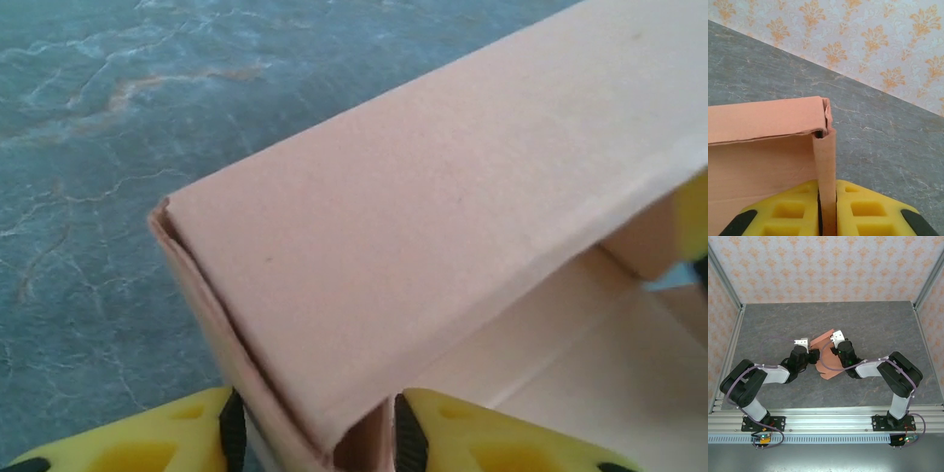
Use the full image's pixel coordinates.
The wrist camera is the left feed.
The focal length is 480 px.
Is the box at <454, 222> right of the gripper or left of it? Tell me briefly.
Easy: right.

